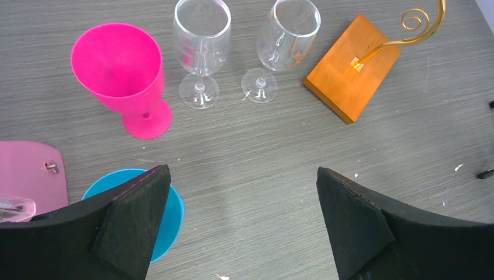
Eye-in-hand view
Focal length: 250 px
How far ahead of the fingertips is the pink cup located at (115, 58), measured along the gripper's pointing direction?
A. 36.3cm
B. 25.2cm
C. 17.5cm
C
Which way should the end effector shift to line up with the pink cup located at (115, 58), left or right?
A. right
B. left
B
